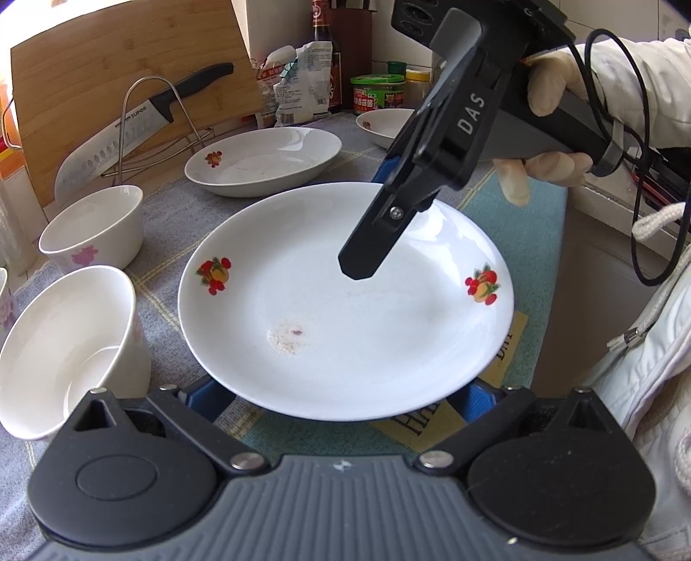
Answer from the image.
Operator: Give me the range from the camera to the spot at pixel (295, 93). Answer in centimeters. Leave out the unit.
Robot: 47.7
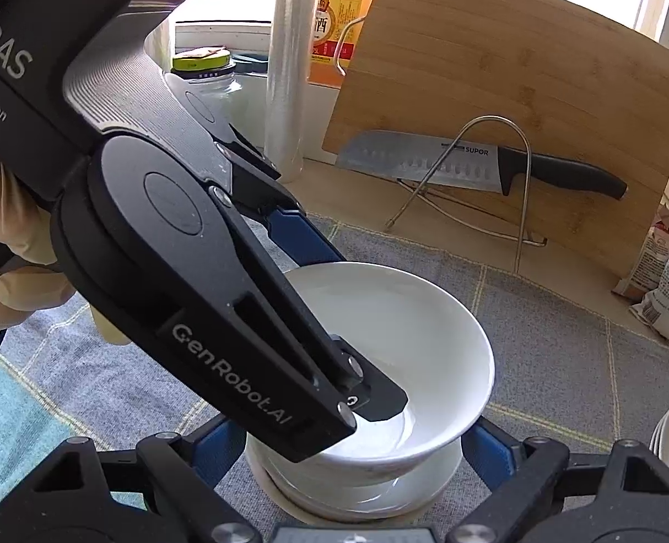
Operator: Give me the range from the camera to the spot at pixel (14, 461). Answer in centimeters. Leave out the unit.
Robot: 19.1
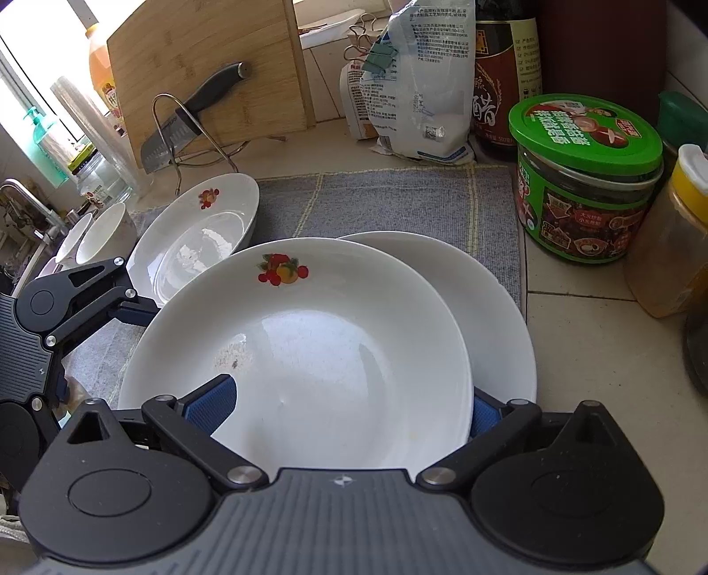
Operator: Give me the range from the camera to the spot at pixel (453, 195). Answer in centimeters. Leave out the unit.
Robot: 23.9
